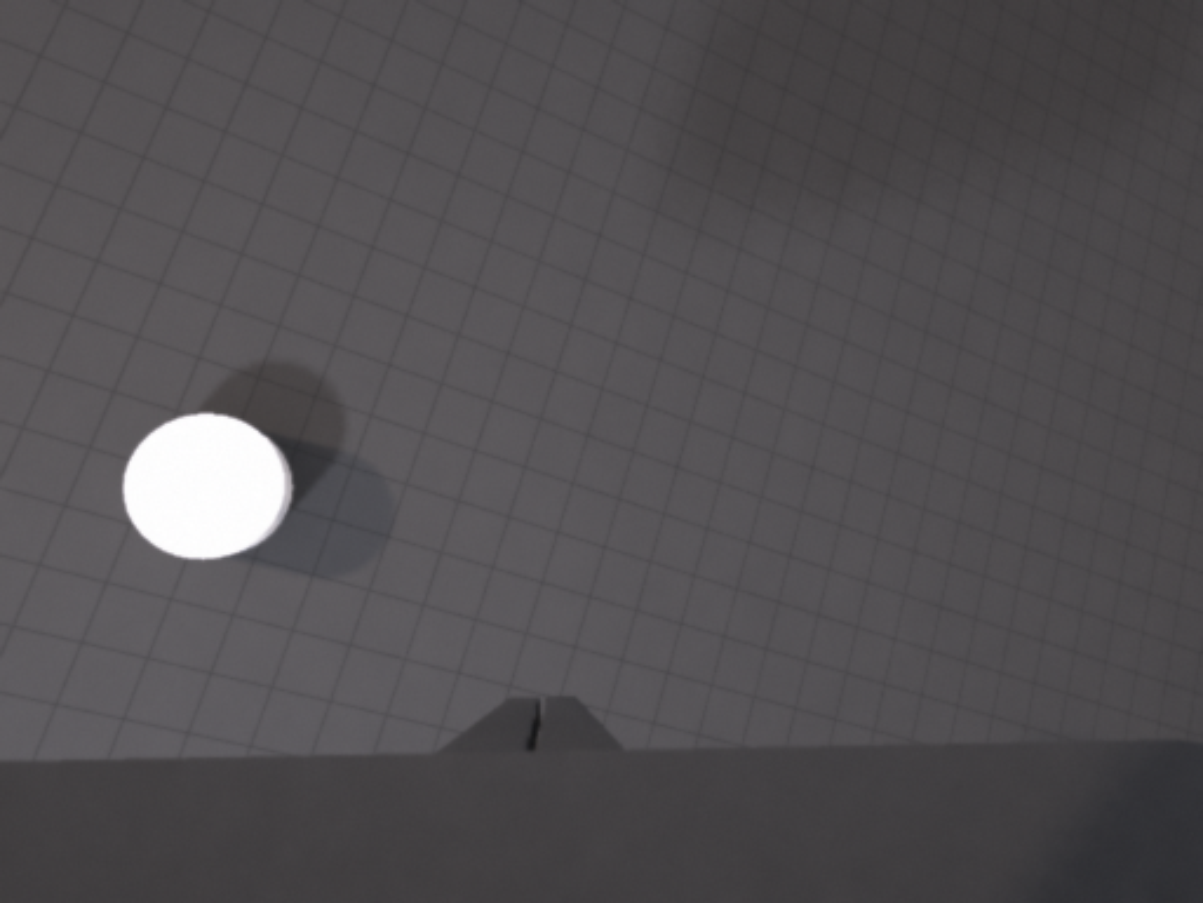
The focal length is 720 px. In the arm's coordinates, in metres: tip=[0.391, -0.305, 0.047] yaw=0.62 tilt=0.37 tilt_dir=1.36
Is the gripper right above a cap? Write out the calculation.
Cap: at (207, 487)
Going straight down, the gripper lands at: (465, 606)
Offset right in the image ≈ -0.083 m
Offset up in the image ≈ 0.044 m
Image right, in the arm's axes = (cos(yaw), sin(yaw)) = (cos(0.62), sin(0.62)) = (0.814, 0.581)
Image up, in the arm's axes = (-sin(yaw), cos(yaw)) = (-0.581, 0.814)
Move = offset right * image right + offset up * image up = -0.083 * (0.814, 0.581) + 0.044 * (-0.581, 0.814) = (-0.093, -0.012) m
Goal = tip + move = (0.391, -0.305) + (-0.093, -0.012) = (0.298, -0.317) m
Length of the move = sqrt((-0.093)^2 + (-0.012)^2) = 0.094 m
Lined up (within 0.02 m)? 0.094 >= 0.02, so no
